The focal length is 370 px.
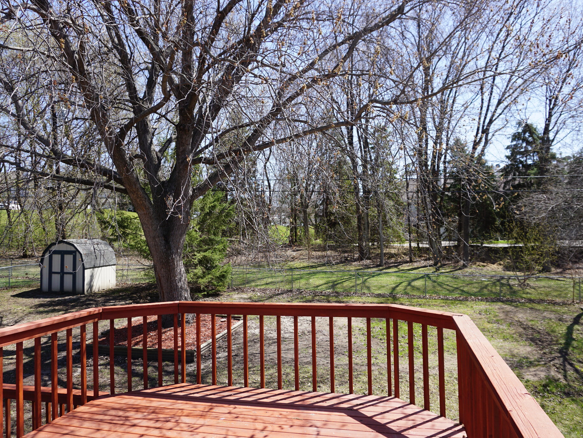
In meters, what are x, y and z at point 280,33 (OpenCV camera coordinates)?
(-0.16, -2.65, 5.26)

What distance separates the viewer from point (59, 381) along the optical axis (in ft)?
18.2

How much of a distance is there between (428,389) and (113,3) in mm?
5691

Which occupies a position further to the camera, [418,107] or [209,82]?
[418,107]

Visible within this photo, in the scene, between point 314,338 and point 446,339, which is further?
point 446,339

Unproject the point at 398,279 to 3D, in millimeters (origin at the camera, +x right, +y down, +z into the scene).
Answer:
(3935, 2202, 13421)

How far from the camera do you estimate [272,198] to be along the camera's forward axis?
24.4ft

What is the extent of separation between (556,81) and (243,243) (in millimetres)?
5014

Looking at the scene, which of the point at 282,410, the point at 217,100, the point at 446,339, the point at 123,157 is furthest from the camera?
the point at 446,339

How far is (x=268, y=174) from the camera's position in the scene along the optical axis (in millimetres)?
6318

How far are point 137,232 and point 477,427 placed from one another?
1050 centimetres

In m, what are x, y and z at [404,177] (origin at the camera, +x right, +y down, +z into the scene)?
(2.02, -0.73, 6.55)

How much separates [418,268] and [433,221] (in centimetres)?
1134

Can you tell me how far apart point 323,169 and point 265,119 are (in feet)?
3.09

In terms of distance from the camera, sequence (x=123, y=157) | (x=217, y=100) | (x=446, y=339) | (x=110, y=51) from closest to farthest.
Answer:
(x=217, y=100) < (x=110, y=51) < (x=123, y=157) < (x=446, y=339)

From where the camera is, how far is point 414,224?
27.7ft

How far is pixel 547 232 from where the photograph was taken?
11.8m

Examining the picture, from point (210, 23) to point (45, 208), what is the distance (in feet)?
12.8

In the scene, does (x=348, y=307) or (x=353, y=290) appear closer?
(x=348, y=307)

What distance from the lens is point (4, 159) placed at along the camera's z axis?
4323 mm

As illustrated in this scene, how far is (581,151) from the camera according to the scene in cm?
1150

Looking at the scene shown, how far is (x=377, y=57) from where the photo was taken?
510 centimetres

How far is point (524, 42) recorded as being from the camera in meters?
5.08
